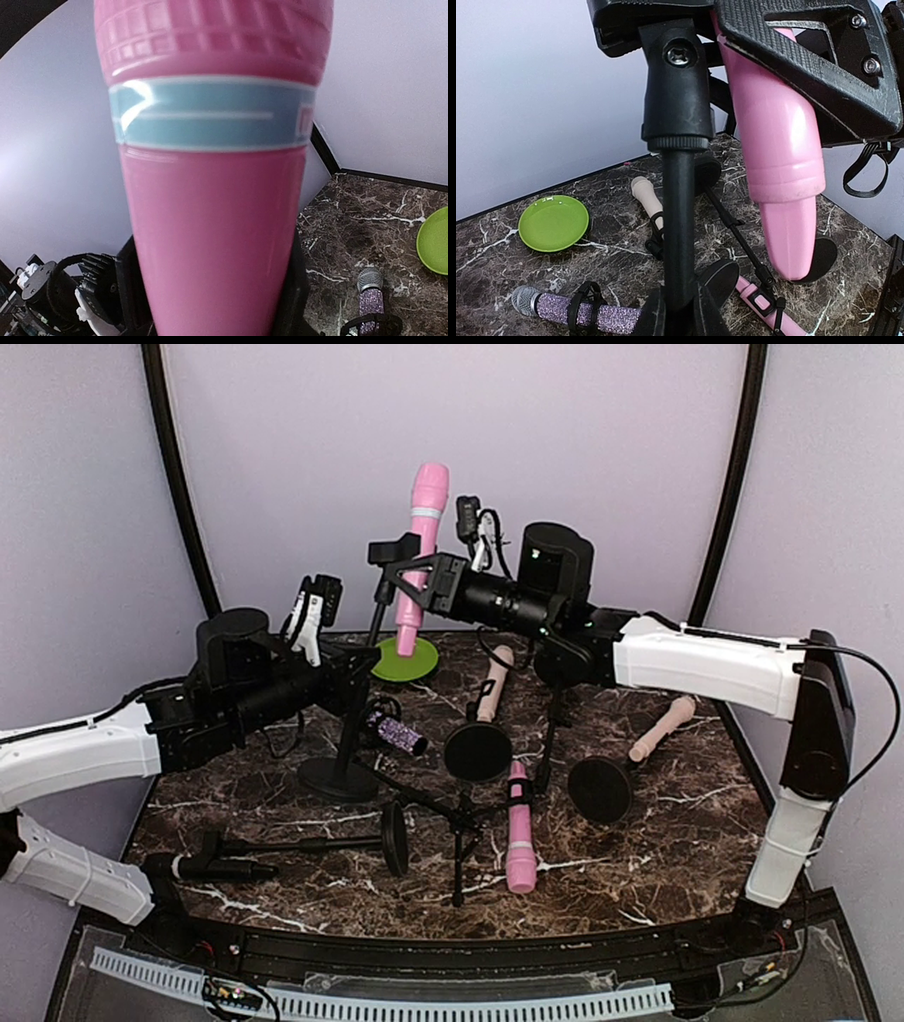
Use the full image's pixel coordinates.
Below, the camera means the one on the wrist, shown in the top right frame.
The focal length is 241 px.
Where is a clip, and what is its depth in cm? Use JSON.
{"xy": [676, 91], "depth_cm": 7.4}
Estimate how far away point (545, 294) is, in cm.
28.3
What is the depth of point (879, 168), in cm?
51.7
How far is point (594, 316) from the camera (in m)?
0.255
